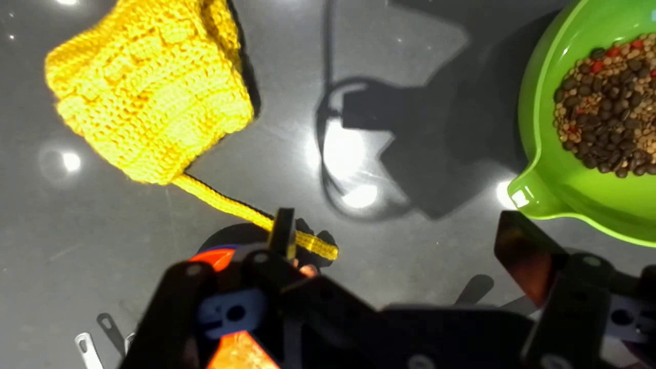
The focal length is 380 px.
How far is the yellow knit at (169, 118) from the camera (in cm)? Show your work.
Real size: about 14.9 cm
Endpoints: (80, 134), (252, 105)
Apparent size = sqrt((252 - 80)^2 + (134 - 105)^2) = 174 px
Depth = focal length * real size / apparent size = 380 * 14.9 / 174 = 32.5 cm
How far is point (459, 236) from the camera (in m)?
0.36
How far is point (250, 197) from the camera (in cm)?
37.7
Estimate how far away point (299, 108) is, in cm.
35.0
